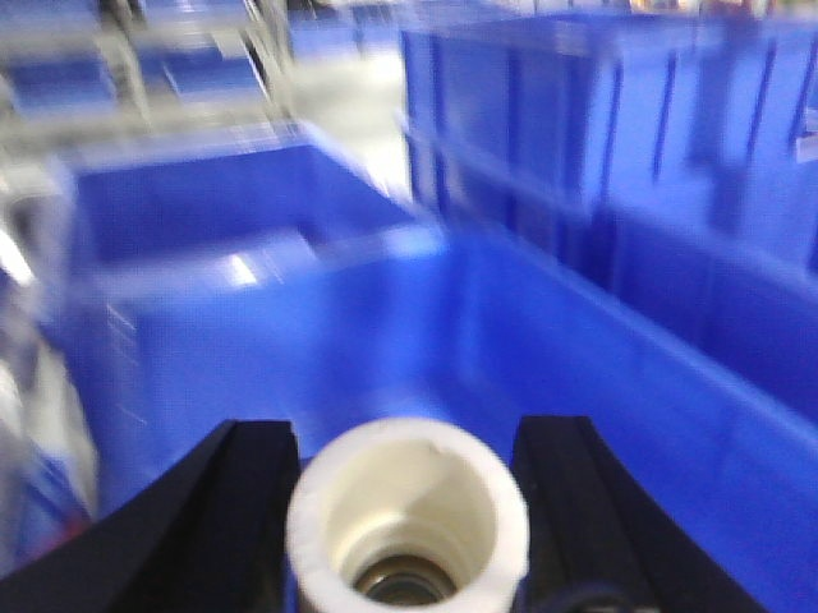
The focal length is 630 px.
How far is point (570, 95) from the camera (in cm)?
59.5
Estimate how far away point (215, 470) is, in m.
0.10
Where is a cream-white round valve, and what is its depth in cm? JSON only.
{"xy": [407, 516], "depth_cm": 10.6}
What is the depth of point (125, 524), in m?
0.08
